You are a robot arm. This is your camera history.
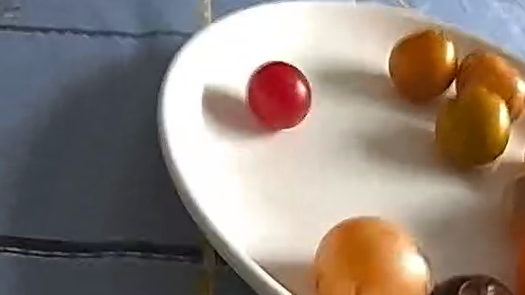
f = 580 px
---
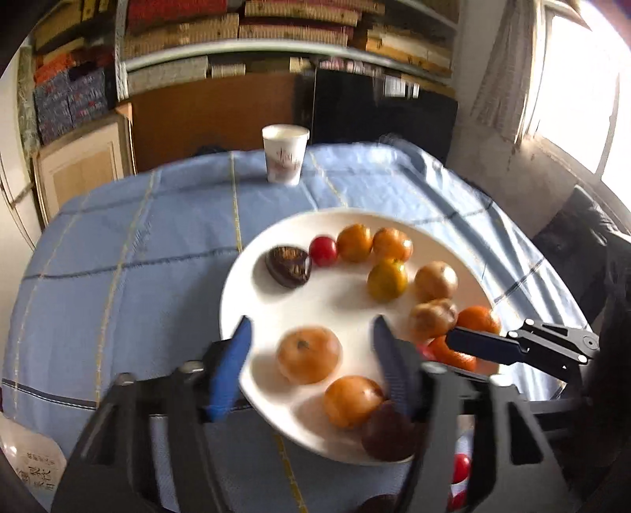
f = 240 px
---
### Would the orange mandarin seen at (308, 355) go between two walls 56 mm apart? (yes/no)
yes

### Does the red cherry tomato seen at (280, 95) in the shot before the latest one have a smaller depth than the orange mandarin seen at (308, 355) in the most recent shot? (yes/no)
no

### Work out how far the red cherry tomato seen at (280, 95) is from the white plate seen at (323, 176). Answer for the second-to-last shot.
41 mm

